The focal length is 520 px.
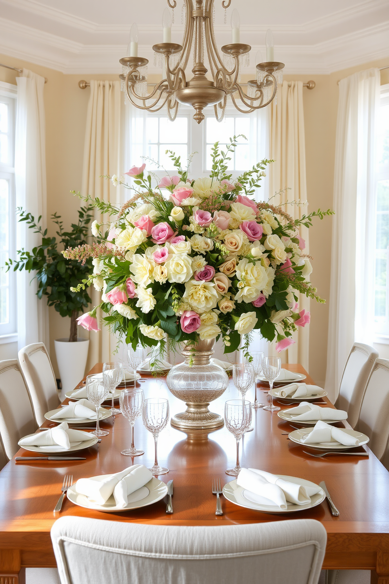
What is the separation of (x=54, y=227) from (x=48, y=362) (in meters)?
2.49

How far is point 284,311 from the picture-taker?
1.68 meters

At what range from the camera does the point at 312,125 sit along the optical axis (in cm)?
479

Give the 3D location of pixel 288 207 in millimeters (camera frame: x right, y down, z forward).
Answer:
(835, -755, 4641)

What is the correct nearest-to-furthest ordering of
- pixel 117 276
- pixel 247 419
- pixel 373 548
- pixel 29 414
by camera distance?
1. pixel 373 548
2. pixel 247 419
3. pixel 117 276
4. pixel 29 414

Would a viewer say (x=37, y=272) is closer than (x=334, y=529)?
No

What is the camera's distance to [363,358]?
2.36 meters

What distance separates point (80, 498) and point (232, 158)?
13.7 feet

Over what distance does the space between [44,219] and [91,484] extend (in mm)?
3771

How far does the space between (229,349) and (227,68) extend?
61.6 inches

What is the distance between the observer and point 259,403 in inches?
87.0

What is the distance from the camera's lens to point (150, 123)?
4938mm

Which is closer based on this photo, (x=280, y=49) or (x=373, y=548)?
(x=373, y=548)

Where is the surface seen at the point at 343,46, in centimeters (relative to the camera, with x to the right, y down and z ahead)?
(127, -209, 444)

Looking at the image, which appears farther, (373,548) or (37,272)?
(37,272)

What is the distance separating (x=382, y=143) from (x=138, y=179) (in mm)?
3201

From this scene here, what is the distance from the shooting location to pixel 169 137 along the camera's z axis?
16.2ft

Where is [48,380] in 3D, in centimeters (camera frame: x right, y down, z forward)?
(-71, 43, 252)

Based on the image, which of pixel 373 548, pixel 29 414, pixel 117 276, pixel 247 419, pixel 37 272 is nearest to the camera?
pixel 373 548

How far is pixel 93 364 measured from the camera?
4.70 m

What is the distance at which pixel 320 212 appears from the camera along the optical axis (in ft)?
5.63

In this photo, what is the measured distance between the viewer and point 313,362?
4.94 metres

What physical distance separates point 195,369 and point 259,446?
34cm
